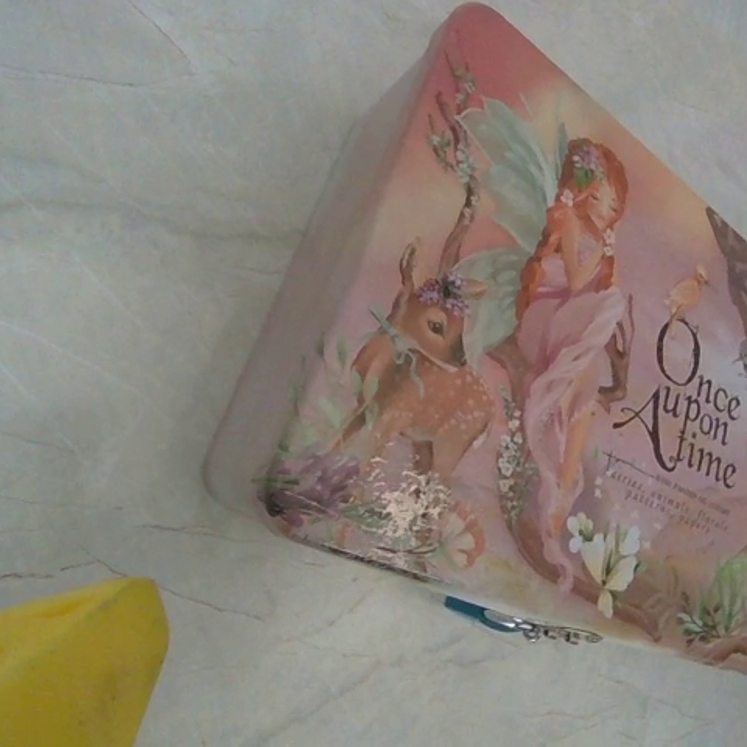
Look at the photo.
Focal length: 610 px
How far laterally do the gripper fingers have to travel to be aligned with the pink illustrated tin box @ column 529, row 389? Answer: right 0.8 inches
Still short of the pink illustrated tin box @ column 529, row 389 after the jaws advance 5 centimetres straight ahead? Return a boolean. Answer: true
